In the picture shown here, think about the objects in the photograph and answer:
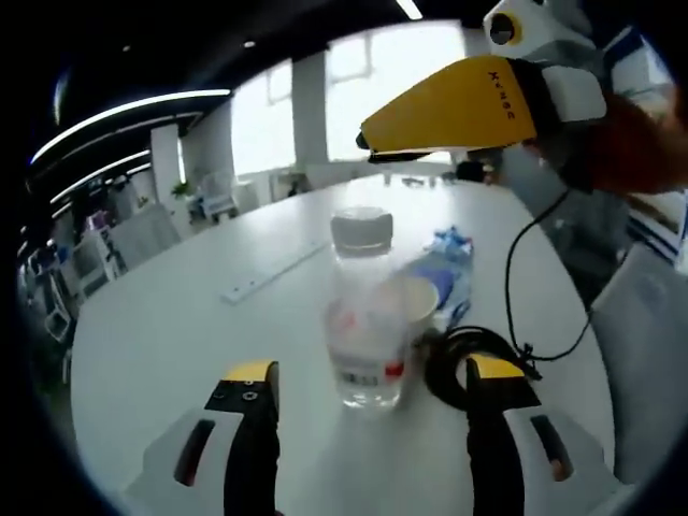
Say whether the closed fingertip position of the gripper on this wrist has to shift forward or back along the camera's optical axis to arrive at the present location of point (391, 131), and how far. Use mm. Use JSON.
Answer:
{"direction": "back", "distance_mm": 55}

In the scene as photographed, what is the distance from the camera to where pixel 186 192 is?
2.359 meters

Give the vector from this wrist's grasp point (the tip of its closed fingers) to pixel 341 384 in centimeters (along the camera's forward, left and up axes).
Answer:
(2.8, 1.6, -3.8)

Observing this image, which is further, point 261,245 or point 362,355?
point 261,245

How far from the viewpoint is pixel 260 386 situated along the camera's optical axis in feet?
0.259

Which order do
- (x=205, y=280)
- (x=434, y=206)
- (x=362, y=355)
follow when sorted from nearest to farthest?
1. (x=362, y=355)
2. (x=205, y=280)
3. (x=434, y=206)

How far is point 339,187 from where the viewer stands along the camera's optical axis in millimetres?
1343

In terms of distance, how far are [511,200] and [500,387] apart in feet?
4.199

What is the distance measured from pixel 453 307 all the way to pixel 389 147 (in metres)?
0.277

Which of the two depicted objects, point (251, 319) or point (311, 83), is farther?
point (311, 83)

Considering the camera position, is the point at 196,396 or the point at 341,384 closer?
the point at 341,384

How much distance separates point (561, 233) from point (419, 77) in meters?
2.055

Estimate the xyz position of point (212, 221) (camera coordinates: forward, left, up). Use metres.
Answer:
(2.507, 2.052, 0.577)

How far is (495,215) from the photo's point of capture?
0.749 m

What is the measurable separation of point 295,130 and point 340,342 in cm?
333.5

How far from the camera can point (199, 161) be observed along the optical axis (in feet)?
12.996

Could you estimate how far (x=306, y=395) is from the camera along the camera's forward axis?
0.661 ft

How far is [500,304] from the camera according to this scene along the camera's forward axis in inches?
12.23

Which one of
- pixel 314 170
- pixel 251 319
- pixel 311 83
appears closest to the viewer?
pixel 251 319

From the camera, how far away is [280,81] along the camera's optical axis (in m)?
2.409

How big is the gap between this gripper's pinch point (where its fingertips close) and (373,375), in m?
0.025

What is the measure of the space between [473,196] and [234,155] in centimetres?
418.7

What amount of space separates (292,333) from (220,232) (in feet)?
2.105

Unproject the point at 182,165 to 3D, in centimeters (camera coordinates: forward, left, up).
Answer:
(365.2, 431.0, 234.6)

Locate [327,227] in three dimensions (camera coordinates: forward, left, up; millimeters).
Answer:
(658, 114, 111)

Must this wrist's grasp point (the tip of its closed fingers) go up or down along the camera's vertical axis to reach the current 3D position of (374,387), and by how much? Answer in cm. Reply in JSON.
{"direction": "down", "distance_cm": 3.4}

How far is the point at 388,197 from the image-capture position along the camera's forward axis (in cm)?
101.9
